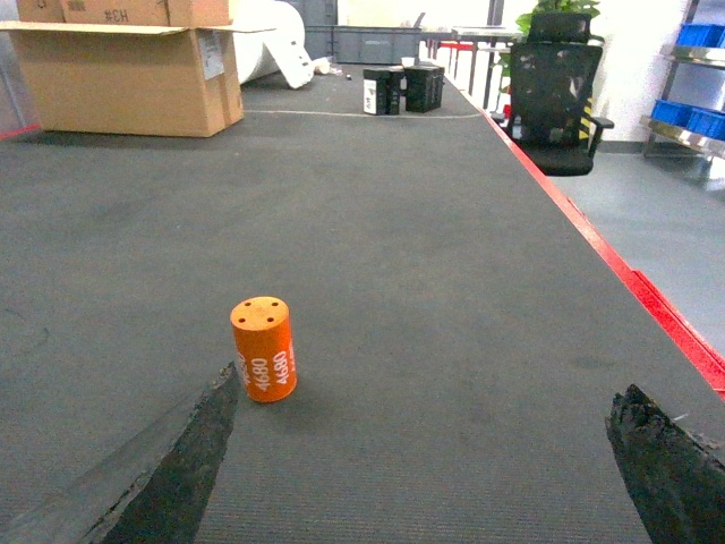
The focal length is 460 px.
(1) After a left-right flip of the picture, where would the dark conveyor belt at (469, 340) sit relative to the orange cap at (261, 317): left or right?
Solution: Left
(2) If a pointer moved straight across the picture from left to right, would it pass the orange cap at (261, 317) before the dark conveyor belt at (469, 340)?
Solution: Yes
